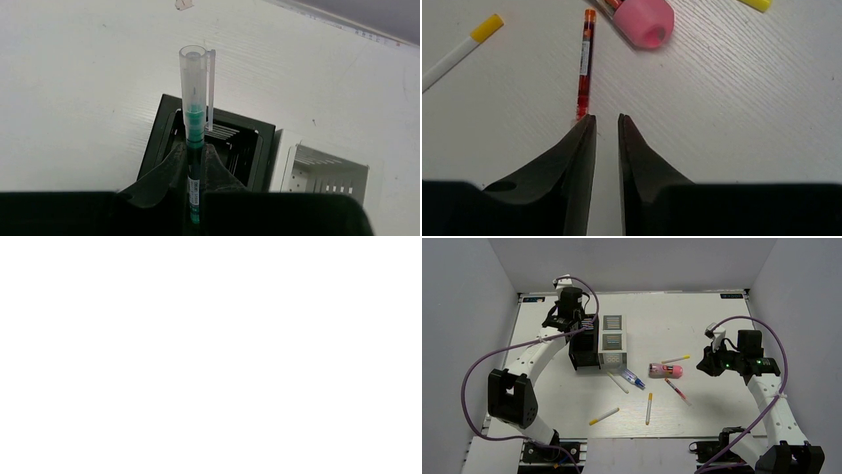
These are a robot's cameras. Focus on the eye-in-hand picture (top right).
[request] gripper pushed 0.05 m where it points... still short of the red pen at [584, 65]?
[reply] yes
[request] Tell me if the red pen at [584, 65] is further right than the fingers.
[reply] no
